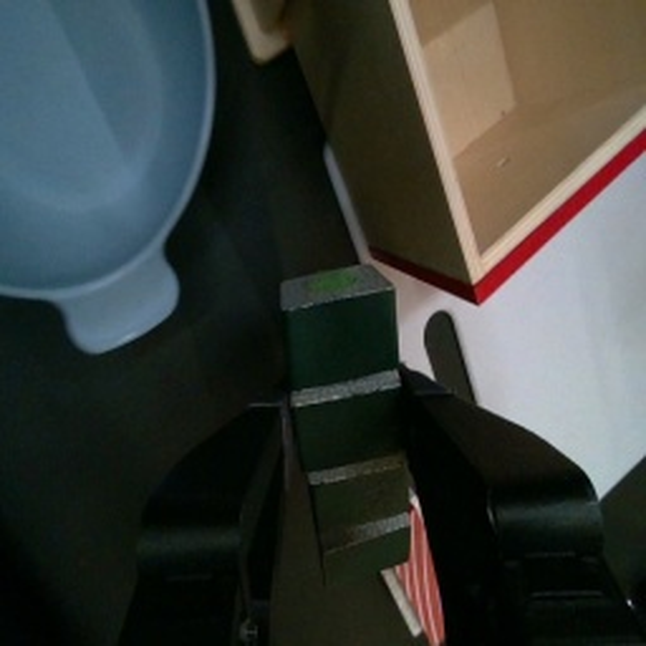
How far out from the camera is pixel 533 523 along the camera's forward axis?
0.070 meters

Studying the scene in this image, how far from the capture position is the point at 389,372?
12.3 cm

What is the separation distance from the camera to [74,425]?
18.5 centimetres

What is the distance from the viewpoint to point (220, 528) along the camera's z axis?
0.071 meters

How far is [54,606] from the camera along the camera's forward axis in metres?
0.196

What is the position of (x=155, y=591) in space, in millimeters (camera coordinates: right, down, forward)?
(-30, 35, 69)

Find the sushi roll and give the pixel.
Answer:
[336,374]

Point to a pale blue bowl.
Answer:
(89, 152)

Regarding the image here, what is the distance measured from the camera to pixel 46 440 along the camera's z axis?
182mm

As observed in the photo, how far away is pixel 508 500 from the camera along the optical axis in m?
0.071

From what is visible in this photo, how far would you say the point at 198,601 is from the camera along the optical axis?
69mm

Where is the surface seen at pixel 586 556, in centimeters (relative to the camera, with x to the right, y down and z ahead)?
(4.7, 3.1, 7.0)
